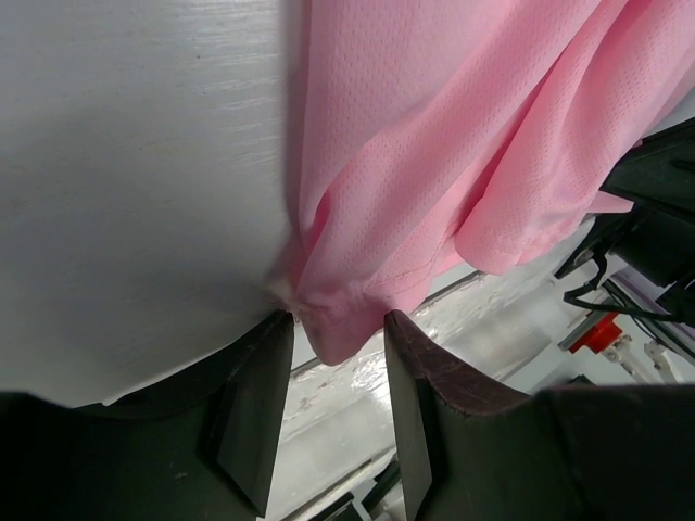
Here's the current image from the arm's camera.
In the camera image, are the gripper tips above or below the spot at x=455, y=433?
In the camera image, the gripper tips are above the spot at x=455, y=433.

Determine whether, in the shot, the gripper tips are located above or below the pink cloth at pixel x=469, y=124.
In the shot, the gripper tips are below the pink cloth at pixel x=469, y=124.

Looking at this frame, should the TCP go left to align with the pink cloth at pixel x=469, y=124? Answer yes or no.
No

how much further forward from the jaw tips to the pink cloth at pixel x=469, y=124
1.7 centimeters along the approach axis.

